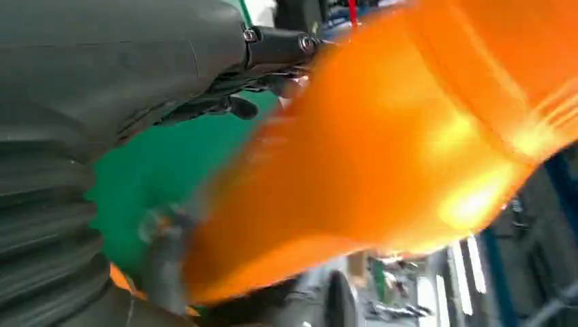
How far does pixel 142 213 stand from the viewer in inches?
15.90

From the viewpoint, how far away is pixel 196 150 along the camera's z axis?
51.6cm

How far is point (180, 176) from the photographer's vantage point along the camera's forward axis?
18.74 inches
